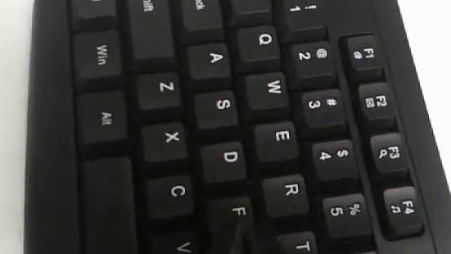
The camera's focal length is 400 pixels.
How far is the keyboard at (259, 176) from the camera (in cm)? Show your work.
Real size ≈ 14.2 cm
Endpoints: (27, 176), (444, 176)
Size in pixels = 444 - 27 = 417 px
Distance from the camera = focal length * real size / size in pixels = 400 * 14.2 / 417 = 13.6 cm
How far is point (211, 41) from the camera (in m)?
0.149
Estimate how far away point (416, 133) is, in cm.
14.4
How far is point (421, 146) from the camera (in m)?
0.143
